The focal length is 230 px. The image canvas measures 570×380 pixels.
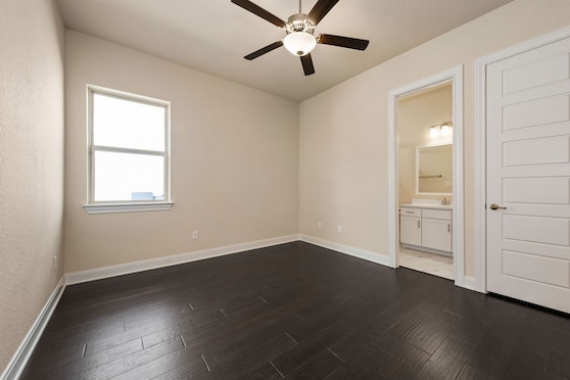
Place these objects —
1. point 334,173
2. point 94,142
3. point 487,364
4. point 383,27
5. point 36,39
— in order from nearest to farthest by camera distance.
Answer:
point 487,364 → point 36,39 → point 383,27 → point 94,142 → point 334,173

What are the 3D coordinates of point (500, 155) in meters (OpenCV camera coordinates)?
(2.22, -0.35, 2.19)

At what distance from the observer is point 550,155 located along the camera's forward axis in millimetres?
1905

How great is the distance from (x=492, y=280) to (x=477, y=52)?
2445mm

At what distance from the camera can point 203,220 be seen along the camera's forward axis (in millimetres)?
3752

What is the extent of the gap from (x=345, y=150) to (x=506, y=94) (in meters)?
2.12

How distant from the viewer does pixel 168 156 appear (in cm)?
348

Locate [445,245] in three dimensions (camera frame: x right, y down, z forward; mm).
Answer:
(2569, 885, 3430)

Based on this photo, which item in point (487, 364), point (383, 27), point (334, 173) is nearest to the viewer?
point (487, 364)

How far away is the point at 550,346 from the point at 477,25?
119 inches

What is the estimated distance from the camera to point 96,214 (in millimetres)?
2960

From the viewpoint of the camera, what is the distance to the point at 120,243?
10.1ft

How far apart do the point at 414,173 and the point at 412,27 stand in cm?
280

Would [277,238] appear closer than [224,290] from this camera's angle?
No

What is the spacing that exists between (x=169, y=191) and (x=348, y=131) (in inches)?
118

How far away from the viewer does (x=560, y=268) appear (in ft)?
6.10

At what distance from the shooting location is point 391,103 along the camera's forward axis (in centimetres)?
314

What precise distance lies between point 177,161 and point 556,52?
173 inches

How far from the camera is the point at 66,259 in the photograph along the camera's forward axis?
281 centimetres

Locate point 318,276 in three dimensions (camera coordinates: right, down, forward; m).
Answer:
(0.44, 1.10, 2.87)

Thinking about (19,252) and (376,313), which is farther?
(376,313)

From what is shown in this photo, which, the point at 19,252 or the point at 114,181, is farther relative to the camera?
the point at 114,181

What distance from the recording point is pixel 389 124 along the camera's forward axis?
10.4 ft
